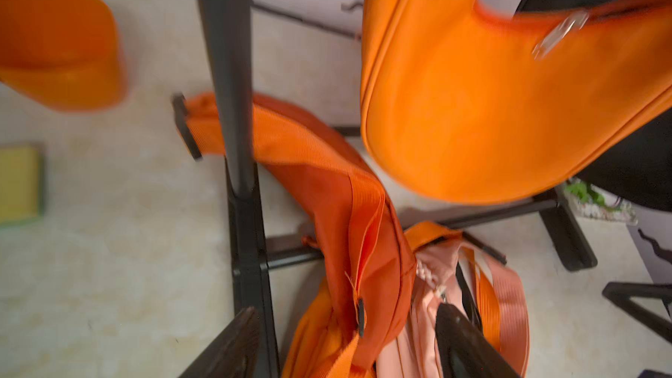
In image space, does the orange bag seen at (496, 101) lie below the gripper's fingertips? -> No.
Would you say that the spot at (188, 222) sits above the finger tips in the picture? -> Yes.
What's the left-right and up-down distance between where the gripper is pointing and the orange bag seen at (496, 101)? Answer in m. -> Right by 0.11 meters and up by 0.05 meters.
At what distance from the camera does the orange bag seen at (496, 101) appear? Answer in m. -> 0.19 meters.
